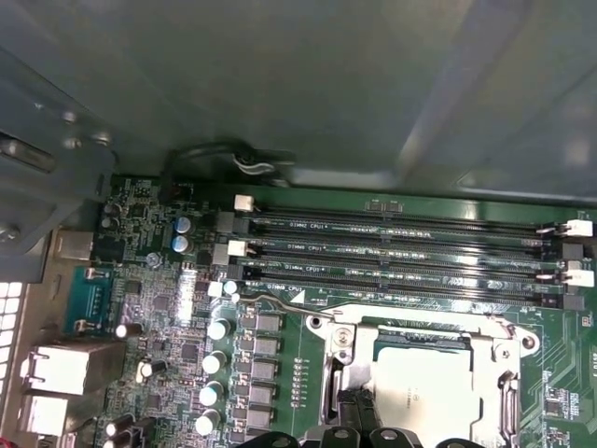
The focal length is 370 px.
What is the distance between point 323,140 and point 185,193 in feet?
0.336

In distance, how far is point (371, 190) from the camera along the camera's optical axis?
209mm

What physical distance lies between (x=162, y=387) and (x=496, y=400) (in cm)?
17.5

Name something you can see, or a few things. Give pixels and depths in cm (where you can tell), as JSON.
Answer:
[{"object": "silver cpu cover", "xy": [501, 376], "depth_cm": 18.2}, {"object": "thin wire lever", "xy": [280, 300]}]

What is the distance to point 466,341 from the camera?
18.0cm

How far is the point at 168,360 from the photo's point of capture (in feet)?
0.685

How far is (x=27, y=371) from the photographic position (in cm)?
18.5

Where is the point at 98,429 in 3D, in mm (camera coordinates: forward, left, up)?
(207, 114, -114)

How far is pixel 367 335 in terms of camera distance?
0.183 metres

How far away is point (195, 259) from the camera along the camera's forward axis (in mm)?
216

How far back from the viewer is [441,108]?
12.2 cm

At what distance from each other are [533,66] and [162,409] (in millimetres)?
229

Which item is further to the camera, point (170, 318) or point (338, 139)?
point (170, 318)

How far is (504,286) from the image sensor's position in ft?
0.649

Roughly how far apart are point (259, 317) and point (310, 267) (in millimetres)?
40

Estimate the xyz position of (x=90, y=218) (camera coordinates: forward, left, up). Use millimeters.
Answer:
(216, 123, 6)
